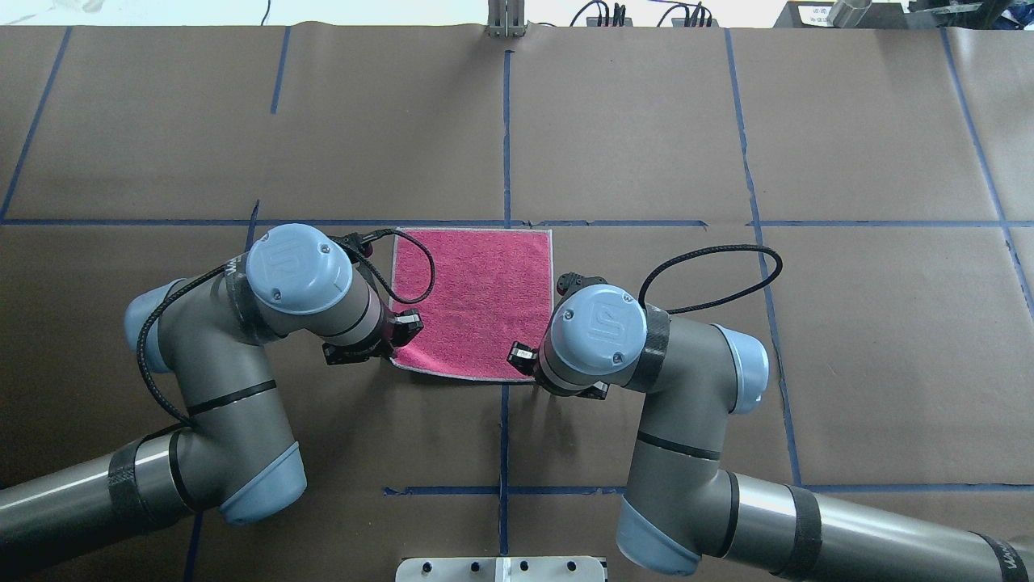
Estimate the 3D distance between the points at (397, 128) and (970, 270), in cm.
93.9
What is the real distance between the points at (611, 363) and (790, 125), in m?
0.723
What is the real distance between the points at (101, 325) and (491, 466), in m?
0.606
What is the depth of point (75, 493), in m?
0.457
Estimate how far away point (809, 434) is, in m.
0.788
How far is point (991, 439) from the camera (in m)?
0.789
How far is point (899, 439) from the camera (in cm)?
78.9
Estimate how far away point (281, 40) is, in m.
1.021
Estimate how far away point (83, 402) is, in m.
0.790
